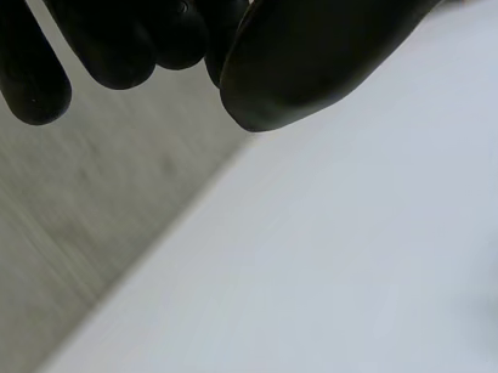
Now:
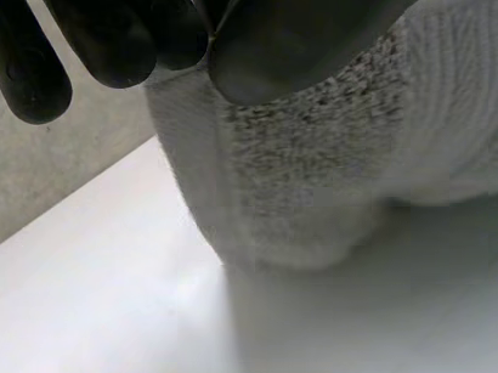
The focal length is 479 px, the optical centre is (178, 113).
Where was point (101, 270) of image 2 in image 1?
out of view
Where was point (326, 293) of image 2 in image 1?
out of view
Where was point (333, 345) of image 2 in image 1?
out of view
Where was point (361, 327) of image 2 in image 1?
out of view
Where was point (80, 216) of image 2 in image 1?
out of view
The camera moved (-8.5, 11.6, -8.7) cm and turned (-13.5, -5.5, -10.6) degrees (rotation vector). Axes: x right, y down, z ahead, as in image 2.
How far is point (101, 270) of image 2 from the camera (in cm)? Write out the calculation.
Same point in image 1: out of view, so can't triangulate
Depth ≈ 46.7 cm
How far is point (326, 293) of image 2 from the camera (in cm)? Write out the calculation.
Same point in image 1: out of view, so can't triangulate
Depth ≈ 30.3 cm
